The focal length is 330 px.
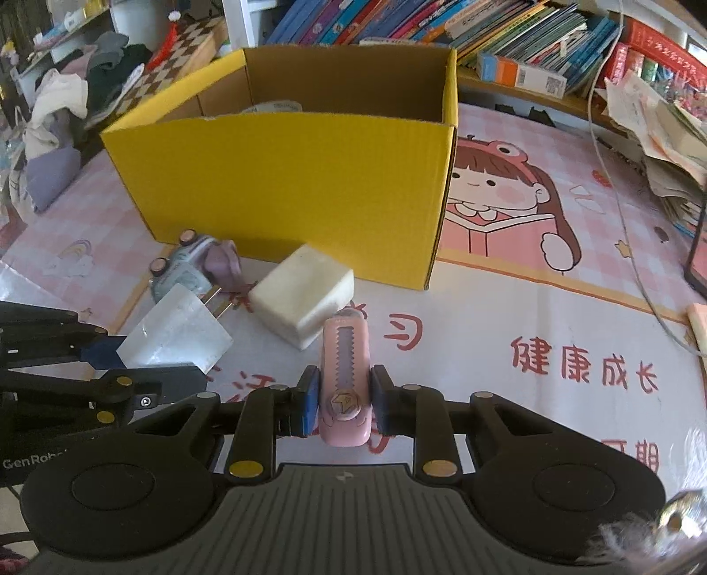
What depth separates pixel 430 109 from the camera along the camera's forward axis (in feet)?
0.977

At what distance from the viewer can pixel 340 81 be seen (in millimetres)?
300

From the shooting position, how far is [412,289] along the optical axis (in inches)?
8.64

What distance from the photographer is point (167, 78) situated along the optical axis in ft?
1.357

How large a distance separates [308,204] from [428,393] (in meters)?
0.129

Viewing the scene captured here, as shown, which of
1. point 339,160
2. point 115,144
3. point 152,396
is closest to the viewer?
point 152,396

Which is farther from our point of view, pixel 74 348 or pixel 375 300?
pixel 375 300

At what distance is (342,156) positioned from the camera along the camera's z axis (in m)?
0.150

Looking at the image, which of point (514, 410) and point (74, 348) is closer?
point (514, 410)

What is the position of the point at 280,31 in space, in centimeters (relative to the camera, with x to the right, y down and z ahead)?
(-12.1, -50.5, 47.6)

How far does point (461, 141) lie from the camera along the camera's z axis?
1.129ft

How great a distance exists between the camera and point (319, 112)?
1.110 feet

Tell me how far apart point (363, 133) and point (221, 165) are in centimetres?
8.8

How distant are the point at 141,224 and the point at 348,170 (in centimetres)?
24.9

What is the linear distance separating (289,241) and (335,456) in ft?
0.447

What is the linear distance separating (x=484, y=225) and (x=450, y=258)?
5.3 cm

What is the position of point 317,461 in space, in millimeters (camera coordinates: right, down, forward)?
(-14, 88, 159)

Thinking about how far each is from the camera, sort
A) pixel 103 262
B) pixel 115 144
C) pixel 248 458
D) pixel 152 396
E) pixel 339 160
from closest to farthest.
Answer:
pixel 248 458 < pixel 152 396 < pixel 339 160 < pixel 115 144 < pixel 103 262

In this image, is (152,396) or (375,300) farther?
(375,300)

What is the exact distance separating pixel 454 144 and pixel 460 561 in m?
0.151

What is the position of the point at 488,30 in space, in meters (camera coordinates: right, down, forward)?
(0.240, -0.436, 0.372)

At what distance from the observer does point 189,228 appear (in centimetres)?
23.4

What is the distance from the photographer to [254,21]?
42.2 cm
